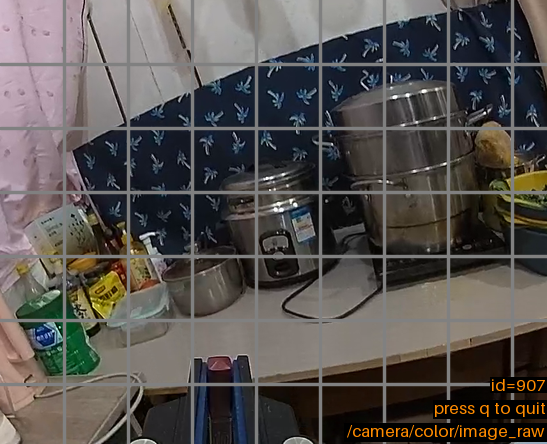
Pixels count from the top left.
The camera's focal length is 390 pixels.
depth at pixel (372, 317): 678 mm
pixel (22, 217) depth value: 972 mm
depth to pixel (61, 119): 1092 mm
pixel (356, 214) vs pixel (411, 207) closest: Pixel (411, 207)
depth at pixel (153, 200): 1220 mm
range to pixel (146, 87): 1196 mm
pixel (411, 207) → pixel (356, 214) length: 406 mm
